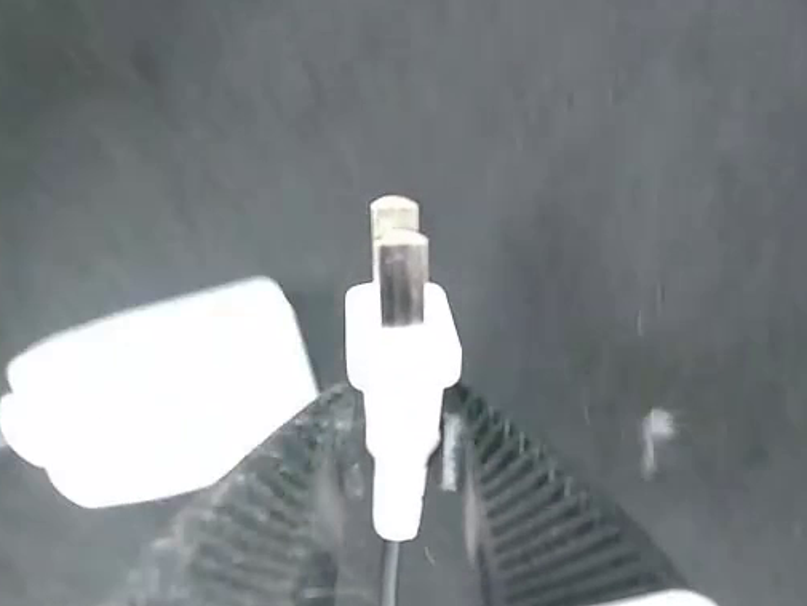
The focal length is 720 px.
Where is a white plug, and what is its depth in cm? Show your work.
Pixel: (403, 349)
Endpoints: (348, 376), (460, 357)
Span in pixels = √((460 - 348)² + (376 - 357)²) = 114 px
Physical span ≈ 1.9 cm
Depth = focal length × physical span / span in pixels = 720 × 1.9 / 114 = 12.0 cm
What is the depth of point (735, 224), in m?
0.158
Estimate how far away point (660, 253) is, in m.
0.158
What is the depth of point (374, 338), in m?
0.116
